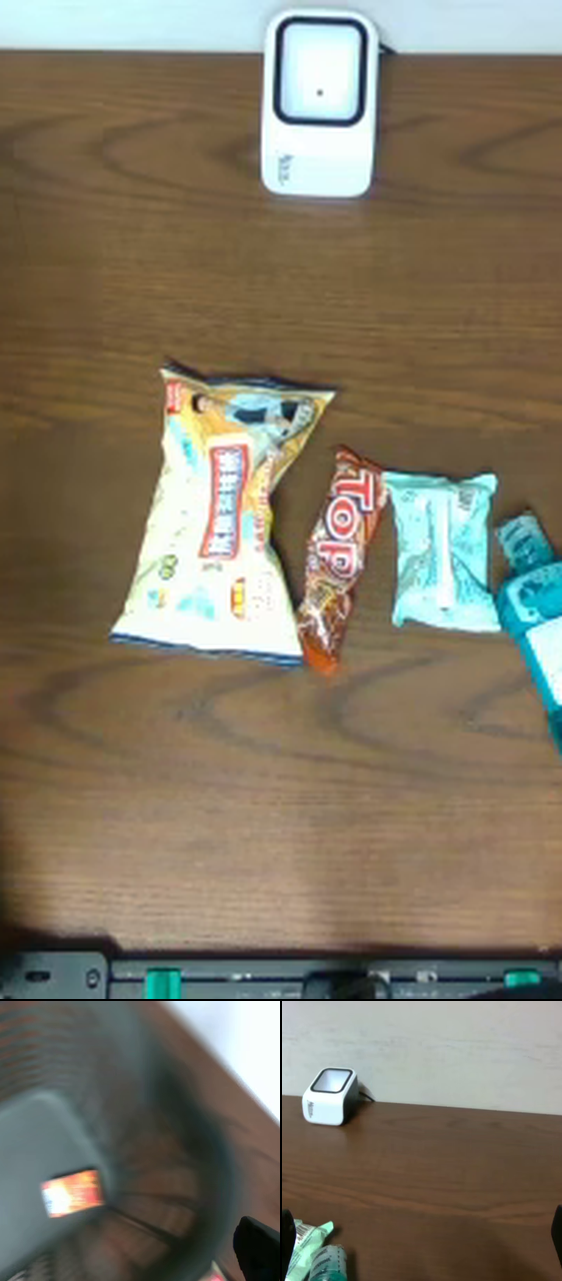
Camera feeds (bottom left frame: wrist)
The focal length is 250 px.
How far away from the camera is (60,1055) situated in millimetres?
357

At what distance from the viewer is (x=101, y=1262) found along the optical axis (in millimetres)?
388

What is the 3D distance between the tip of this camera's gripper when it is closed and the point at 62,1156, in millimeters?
327

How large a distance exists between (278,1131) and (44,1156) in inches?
19.09

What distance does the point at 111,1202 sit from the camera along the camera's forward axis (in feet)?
1.371

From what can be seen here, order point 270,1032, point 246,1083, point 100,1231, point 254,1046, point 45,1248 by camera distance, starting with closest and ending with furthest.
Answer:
point 45,1248 → point 100,1231 → point 270,1032 → point 254,1046 → point 246,1083

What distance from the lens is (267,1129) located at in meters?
0.567

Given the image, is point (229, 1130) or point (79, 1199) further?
point (229, 1130)

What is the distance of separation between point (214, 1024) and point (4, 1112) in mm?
407

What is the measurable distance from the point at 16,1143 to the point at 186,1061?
378mm

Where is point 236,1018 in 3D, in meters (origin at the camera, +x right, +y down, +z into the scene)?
(0.162, -0.209, 0.450)

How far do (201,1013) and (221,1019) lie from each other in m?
0.040

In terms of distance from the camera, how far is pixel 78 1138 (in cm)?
41.4

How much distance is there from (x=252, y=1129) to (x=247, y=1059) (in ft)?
0.484

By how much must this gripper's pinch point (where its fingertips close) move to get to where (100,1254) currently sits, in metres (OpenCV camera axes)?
(-0.051, 0.144, 0.297)

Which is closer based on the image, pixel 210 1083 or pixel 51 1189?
pixel 51 1189

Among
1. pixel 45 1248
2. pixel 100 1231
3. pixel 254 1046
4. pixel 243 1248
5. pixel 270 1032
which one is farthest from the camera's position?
pixel 254 1046

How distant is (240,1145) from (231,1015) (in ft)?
0.809

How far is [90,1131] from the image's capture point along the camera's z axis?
42.4 cm

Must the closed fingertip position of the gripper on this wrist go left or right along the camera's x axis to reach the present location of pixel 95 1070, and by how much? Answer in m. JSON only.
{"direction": "left", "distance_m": 0.056}

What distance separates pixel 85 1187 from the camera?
38.4 centimetres

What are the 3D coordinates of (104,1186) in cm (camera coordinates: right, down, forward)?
(-5.9, 7.5, 41.1)

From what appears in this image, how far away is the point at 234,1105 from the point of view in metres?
0.556

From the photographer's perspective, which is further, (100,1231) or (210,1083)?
(210,1083)

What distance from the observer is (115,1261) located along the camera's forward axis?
1.296ft

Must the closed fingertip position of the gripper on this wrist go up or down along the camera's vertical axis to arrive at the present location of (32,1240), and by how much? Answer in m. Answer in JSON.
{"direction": "down", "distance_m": 0.115}

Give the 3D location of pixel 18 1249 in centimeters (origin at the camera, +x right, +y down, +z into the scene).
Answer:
(-18.0, 16.1, 35.3)
